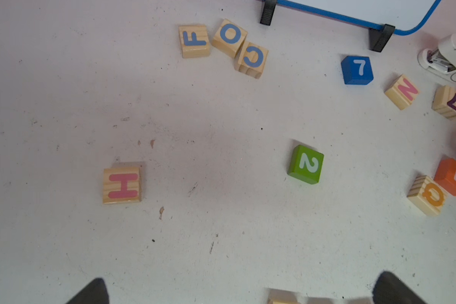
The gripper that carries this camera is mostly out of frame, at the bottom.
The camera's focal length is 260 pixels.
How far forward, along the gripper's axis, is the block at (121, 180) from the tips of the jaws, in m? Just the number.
0.128
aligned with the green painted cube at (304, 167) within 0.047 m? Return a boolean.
False
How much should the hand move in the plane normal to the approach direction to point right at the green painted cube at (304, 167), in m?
right by 0.076 / down by 0.046
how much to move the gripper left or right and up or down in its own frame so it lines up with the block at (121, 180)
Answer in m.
left by 0.096 / down by 0.038
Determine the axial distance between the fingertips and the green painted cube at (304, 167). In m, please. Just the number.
0.163
